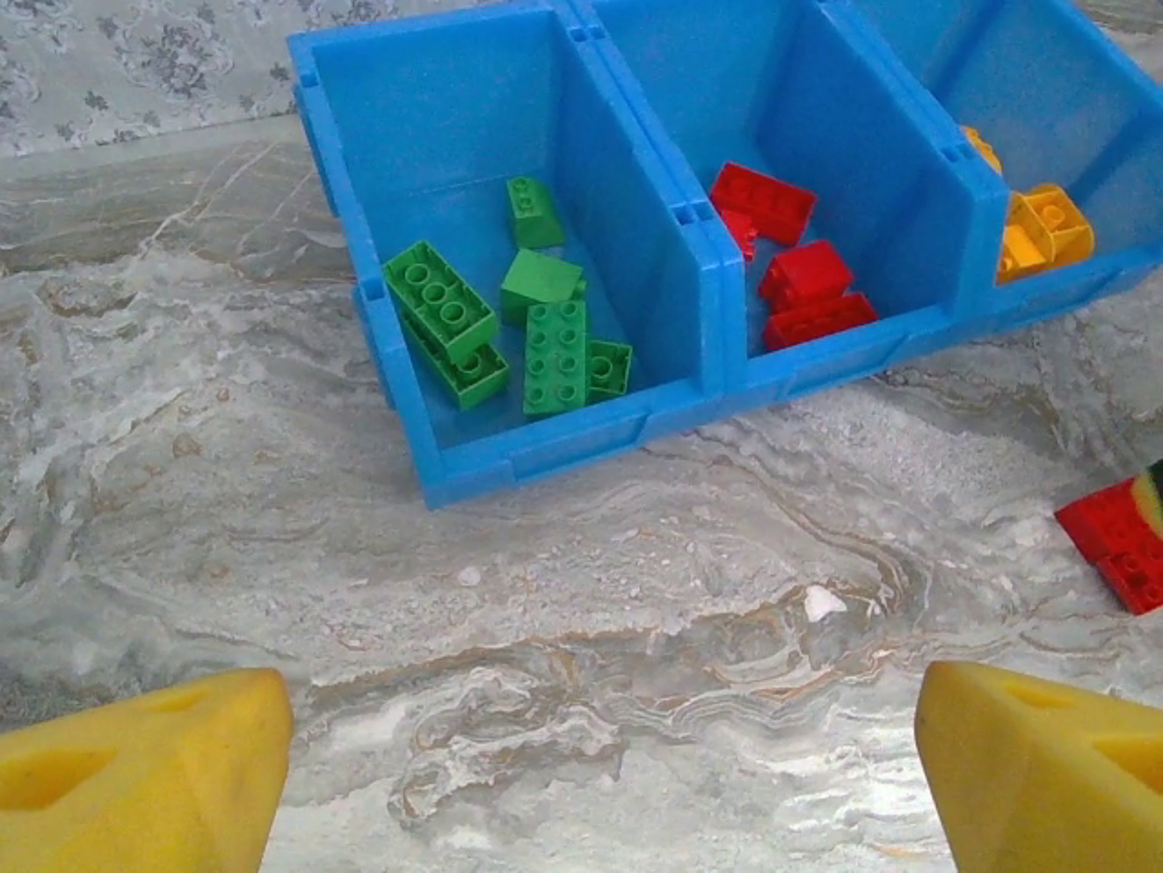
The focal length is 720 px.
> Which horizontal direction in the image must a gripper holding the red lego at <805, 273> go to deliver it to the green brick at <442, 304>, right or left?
left
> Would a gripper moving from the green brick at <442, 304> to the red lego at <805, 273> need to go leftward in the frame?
no
